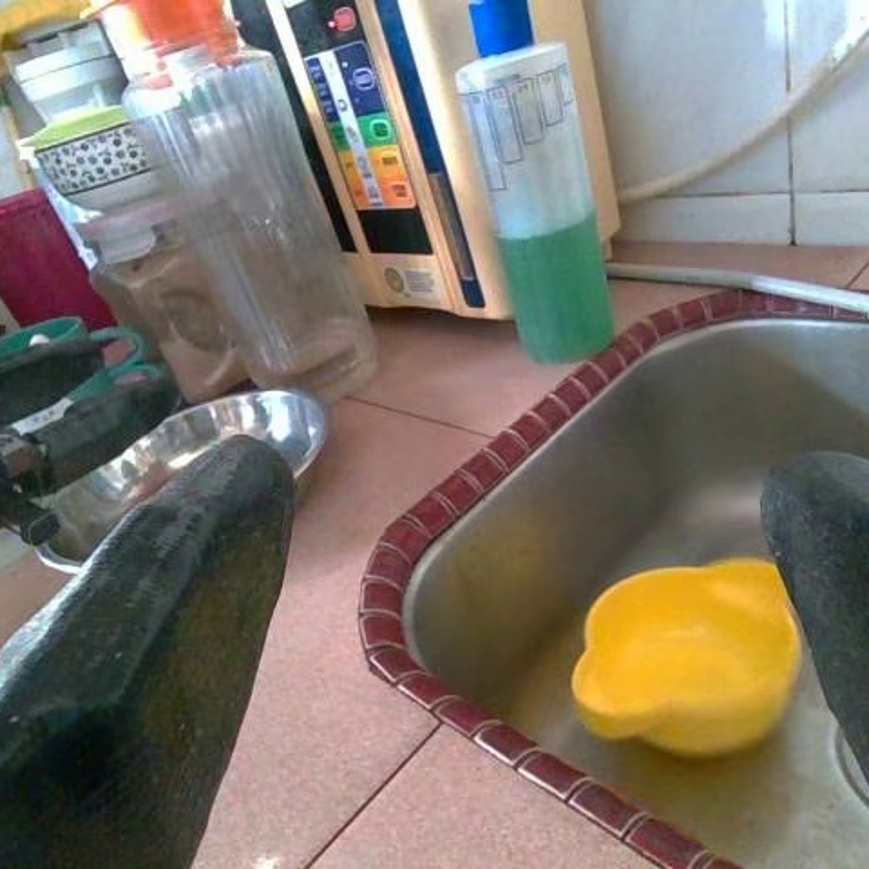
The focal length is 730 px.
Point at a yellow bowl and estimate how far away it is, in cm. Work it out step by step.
Location: (688, 658)
Opposite edges: (673, 568), (697, 756)
Apparent size = √((697 − 673)² + (756 − 568)²) = 190 px
True size ≈ 10.3 cm
Depth = focal length × true size / apparent size = 730 × 10.3 / 190 = 39.6 cm
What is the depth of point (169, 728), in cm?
6.4
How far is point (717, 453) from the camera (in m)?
0.481
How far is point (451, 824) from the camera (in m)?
0.214
